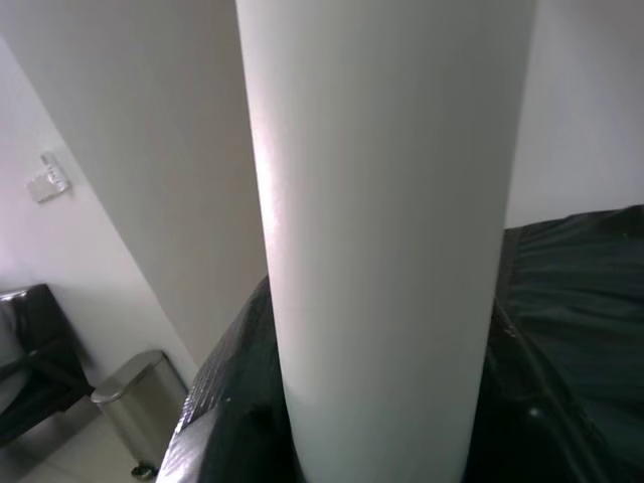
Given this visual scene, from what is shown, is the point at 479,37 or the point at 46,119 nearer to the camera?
the point at 479,37

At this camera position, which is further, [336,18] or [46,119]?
[46,119]

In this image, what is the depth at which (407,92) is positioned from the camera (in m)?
0.052

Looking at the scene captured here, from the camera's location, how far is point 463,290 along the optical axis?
0.061 metres

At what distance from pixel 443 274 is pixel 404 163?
0.017 m

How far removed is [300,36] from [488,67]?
0.024 meters

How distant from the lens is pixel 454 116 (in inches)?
2.09

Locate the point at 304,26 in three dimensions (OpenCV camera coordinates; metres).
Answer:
(-0.003, -0.026, 0.051)

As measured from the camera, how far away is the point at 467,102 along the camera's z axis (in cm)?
5.3

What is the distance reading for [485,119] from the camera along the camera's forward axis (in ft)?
0.175

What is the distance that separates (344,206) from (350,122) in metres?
0.011

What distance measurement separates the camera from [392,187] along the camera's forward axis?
0.182 feet

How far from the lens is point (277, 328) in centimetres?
6.1

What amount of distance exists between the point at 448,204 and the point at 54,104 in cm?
112.1

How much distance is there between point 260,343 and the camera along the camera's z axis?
0.214ft

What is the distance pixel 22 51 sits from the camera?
0.881 m

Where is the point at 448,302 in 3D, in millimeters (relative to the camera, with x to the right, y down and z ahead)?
(18, 9, 61)

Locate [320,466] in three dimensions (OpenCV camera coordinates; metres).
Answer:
(-0.001, 0.033, 0.059)
